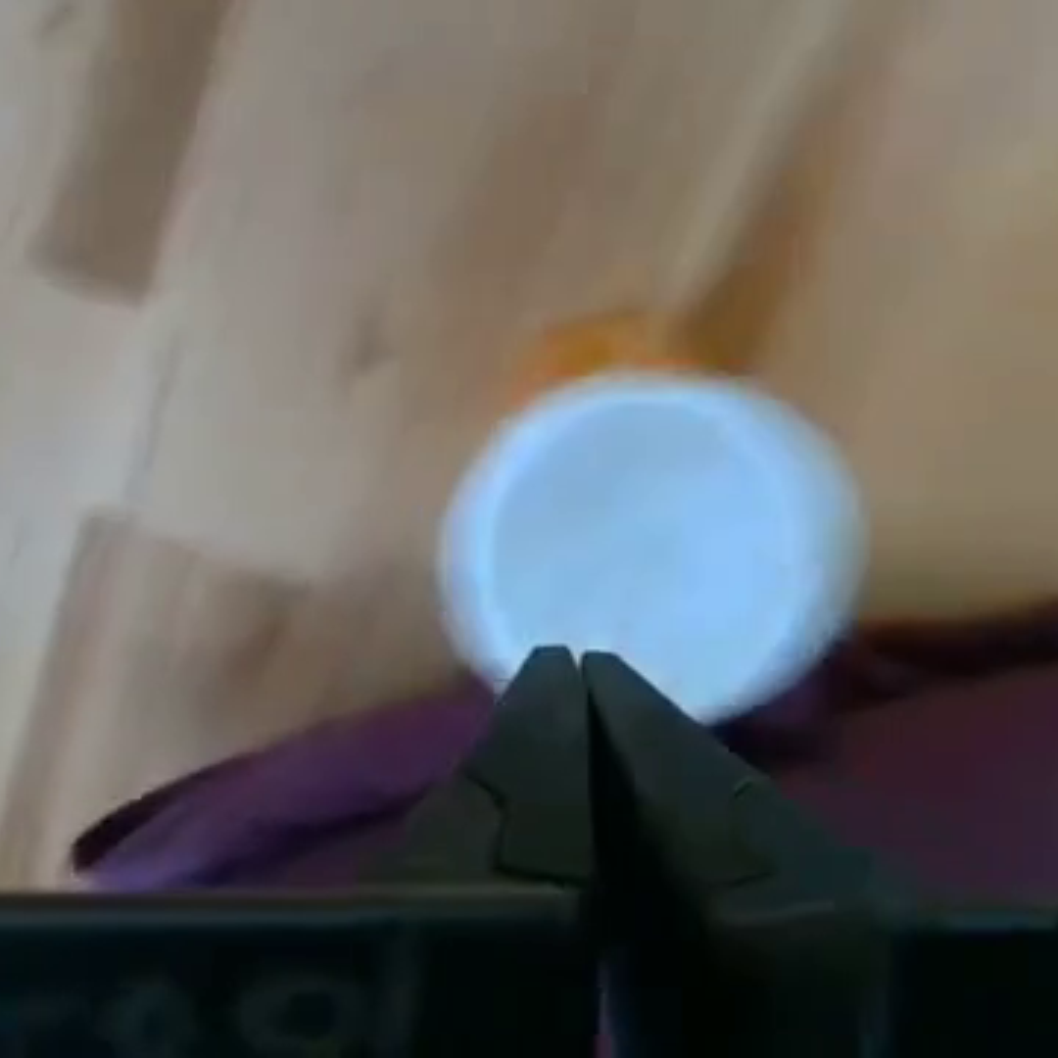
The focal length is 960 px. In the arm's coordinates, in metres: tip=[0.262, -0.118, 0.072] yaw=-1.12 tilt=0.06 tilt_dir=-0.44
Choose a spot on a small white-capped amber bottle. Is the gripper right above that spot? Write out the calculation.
Small white-capped amber bottle: pixel (648, 545)
Where the gripper would land: (534, 516)
Error right in the image ≈ 0.009 m
Error up in the image ≈ 0.014 m (measured in the arm's xy plane; from this camera angle, the point appears below the landing spot)
Image right, in the arm's axes = (cos(yaw), sin(yaw)) = (cos(-1.12), sin(-1.12)) = (0.436, -0.900)
Image up, in the arm's axes = (-sin(yaw), cos(yaw)) = (0.900, 0.436)
Move = error right × image right + error up × image up = 0.009 × (0.436, -0.900) + 0.014 × (0.900, 0.436) = (0.017, -0.002) m
Goal = tip + move = (0.262, -0.118) + (0.017, -0.002) = (0.279, -0.120) m
Distance to move = √(0.017² + (-0.002)²) = 0.017 m
Lined up (within 0.02 m)? 0.017 < 0.02, so yes
